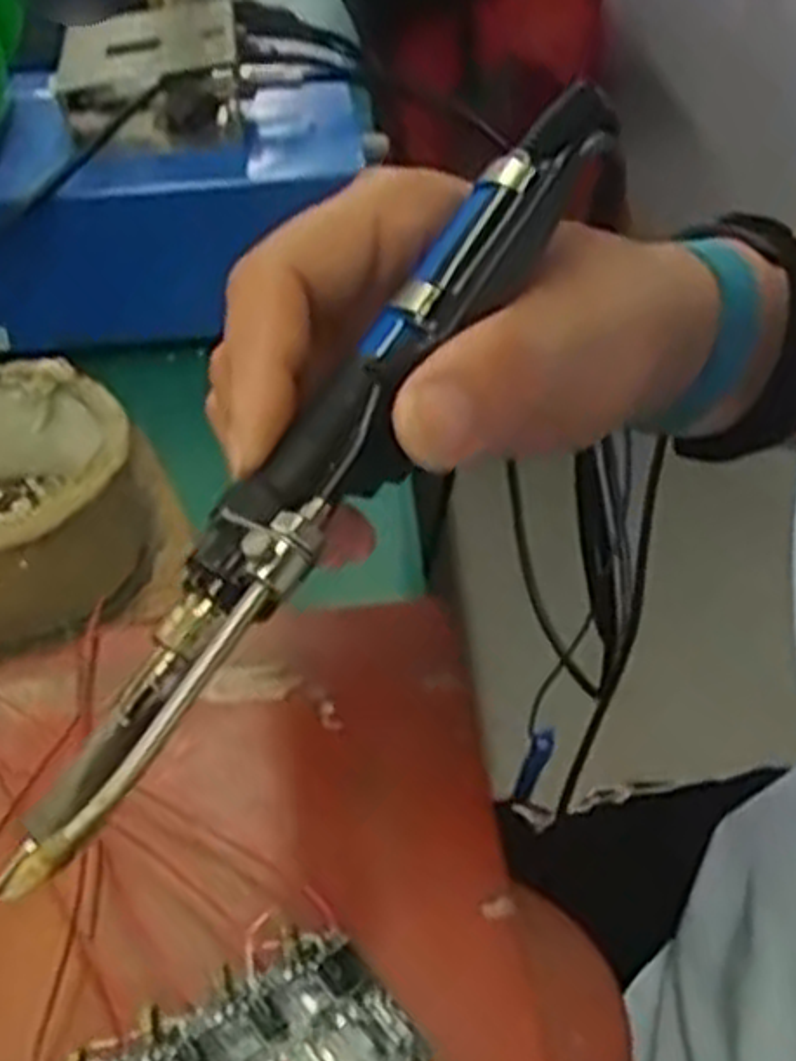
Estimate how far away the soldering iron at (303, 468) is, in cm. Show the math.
Edge pixels: (612, 115), (0, 890)
Actual span parallel to the image plane ≈ 19.8 cm
Span in pixels = √((612 - 0)² + (890 - 115)²) = 988 px
Focal length ≈ 1240 px
Distance = focal length · actual span / span in pixels = 1240 · 19.8 / 988 = 24.9 cm
